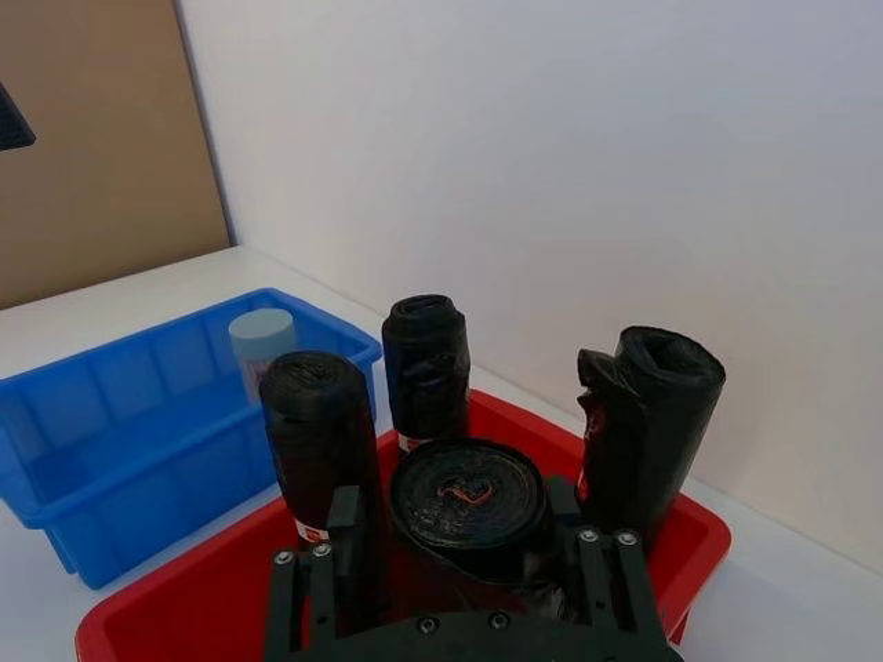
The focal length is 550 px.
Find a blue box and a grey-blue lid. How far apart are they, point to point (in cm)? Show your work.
Blue box: pixel (133, 440), depth: about 43.5 cm
Grey-blue lid: pixel (262, 334), depth: about 41.7 cm
Offset in the image plane: about 14.1 cm
Depth offset = 43.5 - 41.7 = 1.8 cm
Straight-line distance = sqrt(offset in the image plane^2 + depth offset^2) = sqrt(14.1^2 + 1.8^2) = 14.2 cm
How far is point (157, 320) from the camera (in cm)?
63.7
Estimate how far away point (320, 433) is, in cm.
20.4
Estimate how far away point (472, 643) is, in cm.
10.8
